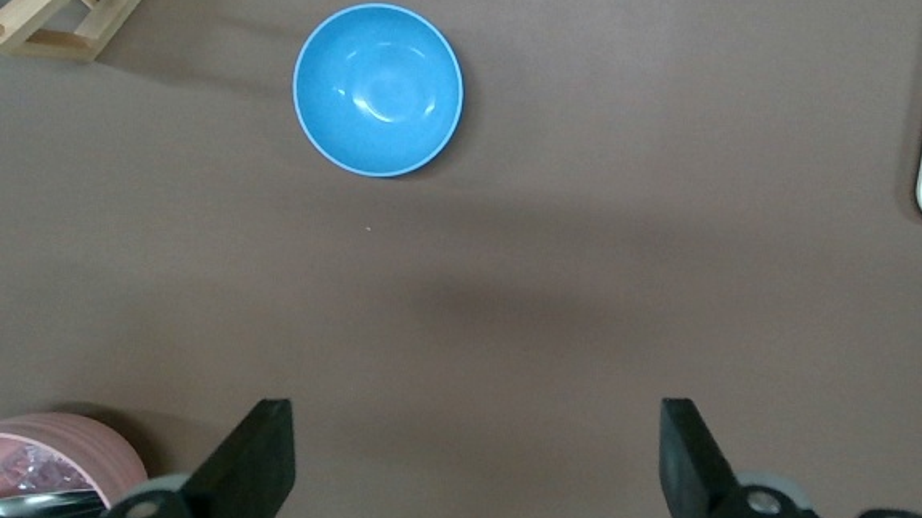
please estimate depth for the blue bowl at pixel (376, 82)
roughly 52.1cm

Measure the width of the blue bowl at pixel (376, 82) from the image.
roughly 13.3cm

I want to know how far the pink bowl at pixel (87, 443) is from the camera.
roughly 52.2cm

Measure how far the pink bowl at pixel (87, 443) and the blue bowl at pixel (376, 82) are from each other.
roughly 39.2cm

